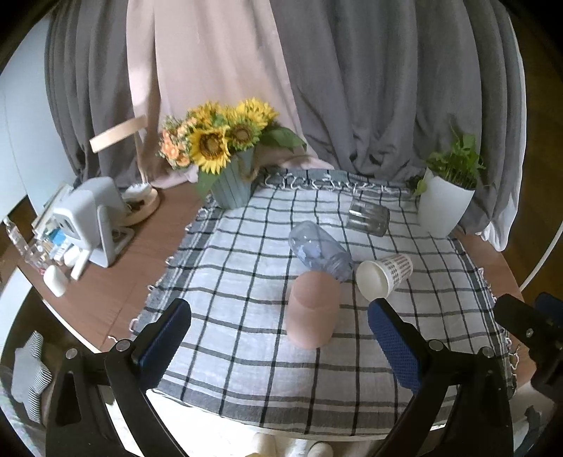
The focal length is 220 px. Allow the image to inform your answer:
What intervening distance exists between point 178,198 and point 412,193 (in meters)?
0.733

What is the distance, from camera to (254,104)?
0.435m

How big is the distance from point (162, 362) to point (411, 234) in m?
0.527

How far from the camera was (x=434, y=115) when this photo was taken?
17.49 inches

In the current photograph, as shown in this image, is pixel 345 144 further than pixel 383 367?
Yes

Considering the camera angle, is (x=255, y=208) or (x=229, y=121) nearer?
(x=229, y=121)

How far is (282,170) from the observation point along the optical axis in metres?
0.622

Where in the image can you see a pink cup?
(313,309)

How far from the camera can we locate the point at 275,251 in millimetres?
425

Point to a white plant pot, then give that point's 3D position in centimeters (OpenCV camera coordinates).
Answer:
(443,206), at (38.9, -7.2, 39.9)

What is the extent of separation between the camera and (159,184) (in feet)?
2.171

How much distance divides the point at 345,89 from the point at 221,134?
1.188 ft

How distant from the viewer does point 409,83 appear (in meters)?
0.394

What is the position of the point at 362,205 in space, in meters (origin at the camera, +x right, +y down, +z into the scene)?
(0.192, -0.072, 0.474)

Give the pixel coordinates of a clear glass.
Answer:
(368,216)

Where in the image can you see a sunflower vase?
(231,169)

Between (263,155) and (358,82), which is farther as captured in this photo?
(263,155)

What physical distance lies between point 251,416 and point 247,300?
0.624 ft

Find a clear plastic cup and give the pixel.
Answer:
(318, 251)

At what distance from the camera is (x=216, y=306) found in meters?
0.334

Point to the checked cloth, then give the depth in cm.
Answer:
(246, 281), 37.3 cm

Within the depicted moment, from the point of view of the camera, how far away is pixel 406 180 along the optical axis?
0.581 metres

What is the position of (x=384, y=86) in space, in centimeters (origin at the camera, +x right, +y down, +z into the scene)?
(29.6, -42.8, 45.0)
